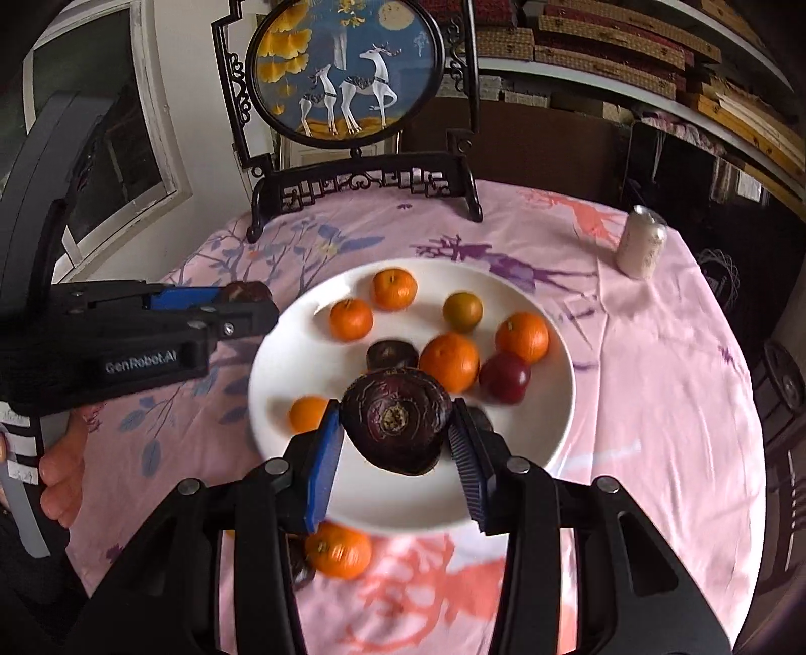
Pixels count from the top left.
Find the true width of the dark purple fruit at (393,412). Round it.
4 centimeters
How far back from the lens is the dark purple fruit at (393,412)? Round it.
11 centimeters
